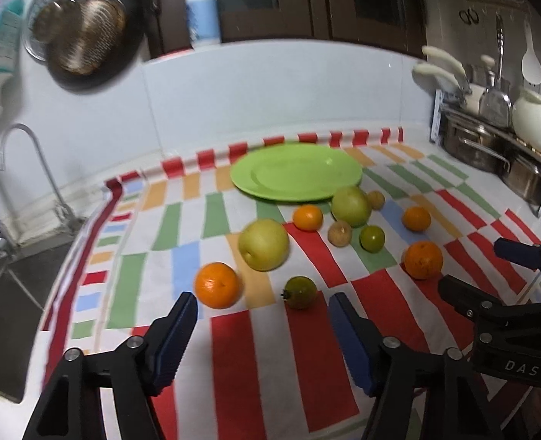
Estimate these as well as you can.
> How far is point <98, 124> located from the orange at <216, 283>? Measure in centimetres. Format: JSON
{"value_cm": 42.4}
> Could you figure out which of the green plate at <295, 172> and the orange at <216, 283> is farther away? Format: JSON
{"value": "green plate"}
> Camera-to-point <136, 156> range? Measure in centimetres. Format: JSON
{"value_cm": 41.8}
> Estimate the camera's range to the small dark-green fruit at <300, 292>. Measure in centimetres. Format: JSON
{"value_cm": 18.4}
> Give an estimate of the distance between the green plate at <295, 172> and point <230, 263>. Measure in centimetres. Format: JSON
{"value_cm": 21.6}
